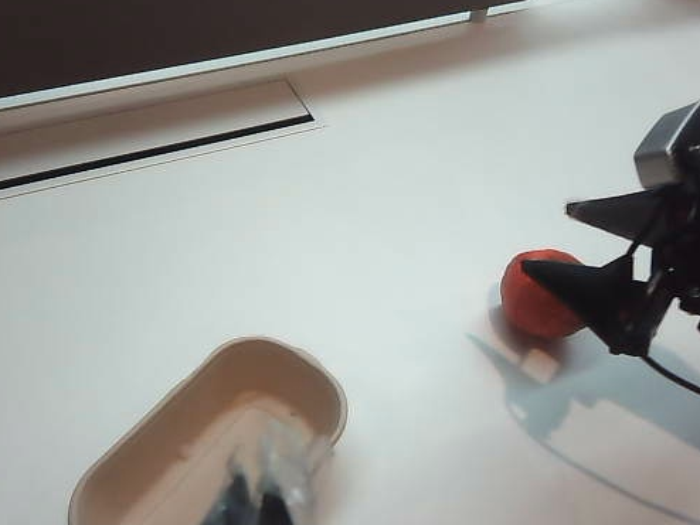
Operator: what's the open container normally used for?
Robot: Holding small items or food
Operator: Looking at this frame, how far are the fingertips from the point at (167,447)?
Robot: 387 mm in a straight line.
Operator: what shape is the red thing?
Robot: It's roughly round, like a ball.
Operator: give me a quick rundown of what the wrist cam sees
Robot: A white tabletop with an open beige container at the lower left and a roundish red object on the right. Dark gripper fingers reach in from the right edge, next to the red object. Something blurry and pale shows at the bottom, over the container.
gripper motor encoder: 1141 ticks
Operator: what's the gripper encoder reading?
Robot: 1141 ticks
